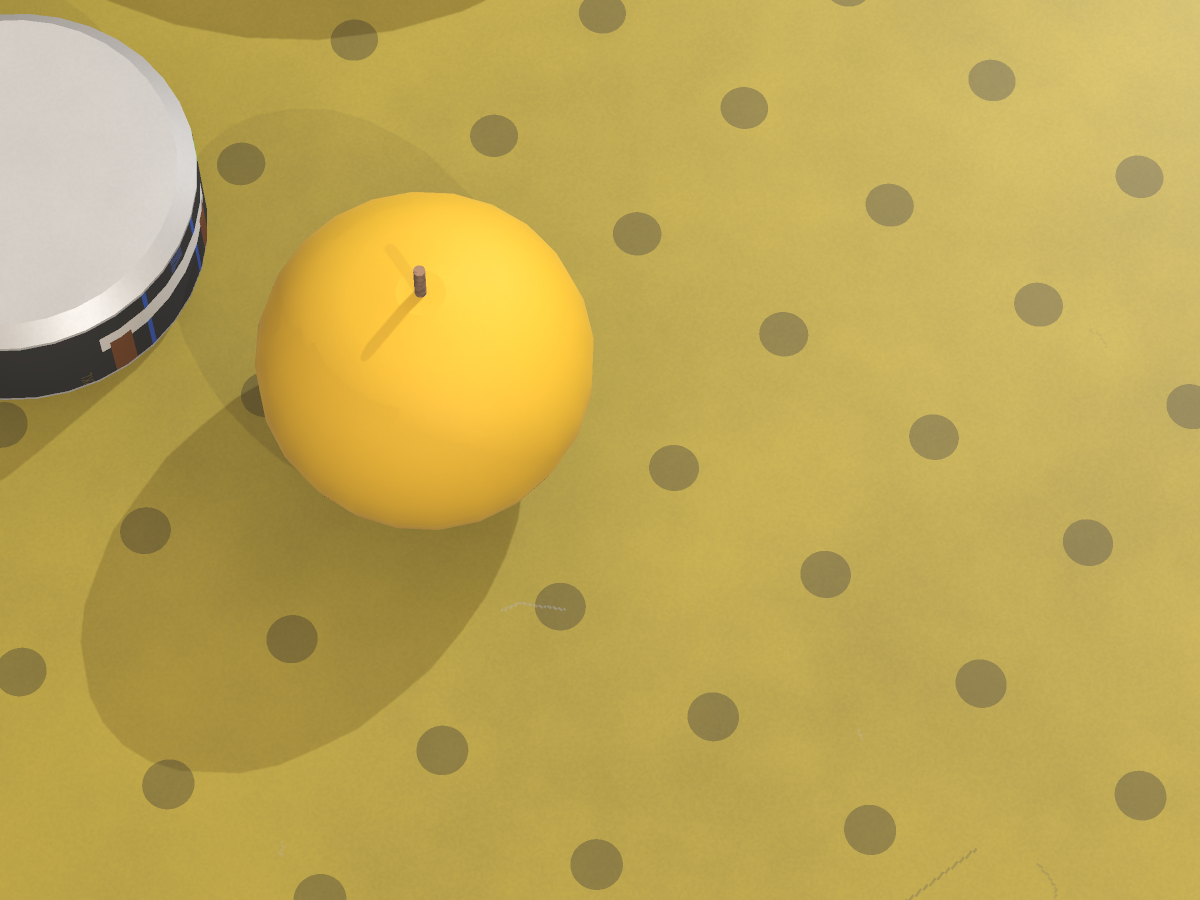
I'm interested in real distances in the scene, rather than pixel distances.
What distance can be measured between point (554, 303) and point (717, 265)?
79mm

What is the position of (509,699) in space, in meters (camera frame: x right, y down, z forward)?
(-0.020, 0.055, 0.746)

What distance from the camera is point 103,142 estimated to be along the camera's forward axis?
75.9 centimetres

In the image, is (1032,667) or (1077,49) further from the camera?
(1077,49)

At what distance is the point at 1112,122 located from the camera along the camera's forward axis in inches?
31.72

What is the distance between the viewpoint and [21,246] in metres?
0.748

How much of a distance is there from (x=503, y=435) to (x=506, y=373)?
0.044ft

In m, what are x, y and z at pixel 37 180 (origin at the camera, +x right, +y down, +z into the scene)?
(-0.125, -0.060, 0.755)

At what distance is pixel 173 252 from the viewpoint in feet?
2.470

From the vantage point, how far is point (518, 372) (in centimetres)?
71.1

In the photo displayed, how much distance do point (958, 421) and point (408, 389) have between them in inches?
5.52

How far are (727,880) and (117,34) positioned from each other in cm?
25.3

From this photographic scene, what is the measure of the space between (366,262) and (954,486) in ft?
0.487

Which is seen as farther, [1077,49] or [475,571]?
[1077,49]

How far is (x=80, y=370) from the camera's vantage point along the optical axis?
761mm

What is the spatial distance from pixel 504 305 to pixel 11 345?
0.372ft

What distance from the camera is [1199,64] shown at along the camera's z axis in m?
0.812

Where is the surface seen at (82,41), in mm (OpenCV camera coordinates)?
(-118, -93, 769)

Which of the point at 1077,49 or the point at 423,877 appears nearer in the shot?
the point at 423,877

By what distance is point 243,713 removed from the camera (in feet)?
2.438

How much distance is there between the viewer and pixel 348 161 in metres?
0.798
